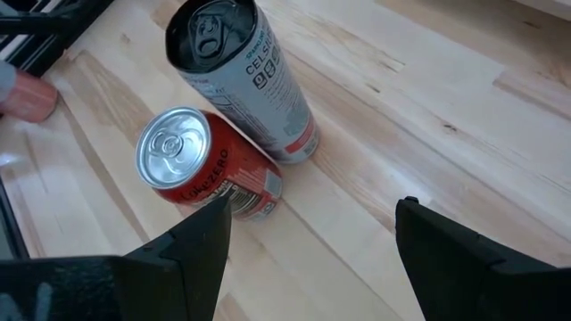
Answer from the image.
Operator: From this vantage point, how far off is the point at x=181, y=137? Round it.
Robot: 18 cm.
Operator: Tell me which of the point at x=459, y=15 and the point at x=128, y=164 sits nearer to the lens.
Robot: The point at x=459, y=15.
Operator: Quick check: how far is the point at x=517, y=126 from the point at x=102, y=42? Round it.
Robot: 55 cm.
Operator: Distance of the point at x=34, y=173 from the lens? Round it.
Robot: 40 cm.
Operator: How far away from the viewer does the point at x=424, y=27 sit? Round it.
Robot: 28 cm.
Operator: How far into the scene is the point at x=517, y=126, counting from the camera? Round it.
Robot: 23 cm.
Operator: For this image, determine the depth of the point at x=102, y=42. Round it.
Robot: 45 cm.
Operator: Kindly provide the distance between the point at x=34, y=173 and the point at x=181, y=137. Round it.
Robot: 37 cm.
